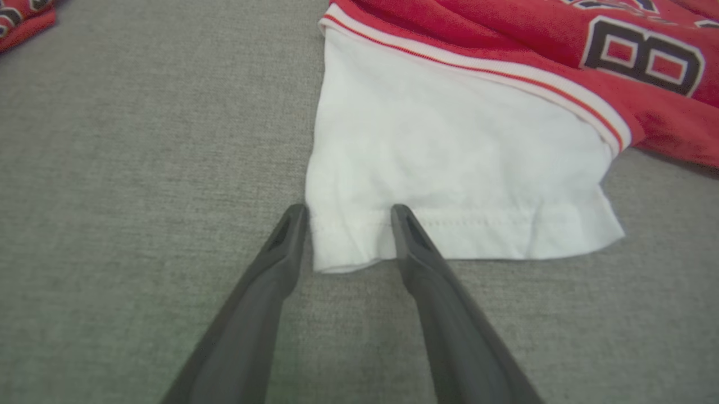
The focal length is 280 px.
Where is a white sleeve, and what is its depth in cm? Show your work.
Pixel: (440, 142)
Opposite edges: (313, 151), (597, 132)
Span in the image = √((597 − 313)² + (151 − 132)²) = 285 px
True span ≈ 12.5 cm
Distance from the camera = focal length × true span / span in the image = 280 × 12.5 / 285 = 12.3 cm
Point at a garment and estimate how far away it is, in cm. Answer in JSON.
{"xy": [490, 96], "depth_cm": 12.7}
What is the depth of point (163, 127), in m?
0.115
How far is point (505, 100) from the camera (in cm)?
12.5
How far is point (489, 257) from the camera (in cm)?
10.6
